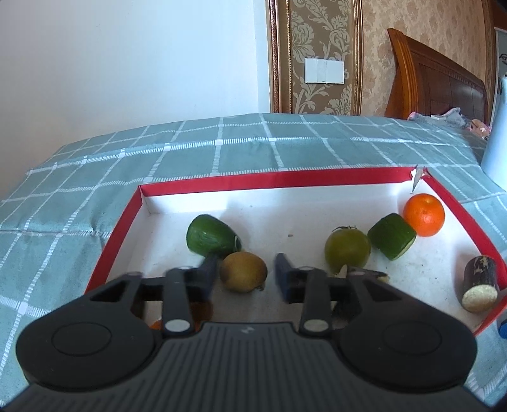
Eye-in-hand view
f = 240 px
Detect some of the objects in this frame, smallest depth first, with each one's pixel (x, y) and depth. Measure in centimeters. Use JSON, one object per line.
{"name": "brown round fruit", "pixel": [242, 272], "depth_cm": 14.2}
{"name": "green round fruit", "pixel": [348, 246], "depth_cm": 14.9}
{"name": "green cucumber piece", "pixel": [392, 235], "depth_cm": 15.9}
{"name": "green cucumber piece", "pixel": [206, 234], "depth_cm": 16.4}
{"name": "white box with red rim", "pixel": [293, 214], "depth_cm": 22.0}
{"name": "white wall switch", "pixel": [317, 70], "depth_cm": 70.2}

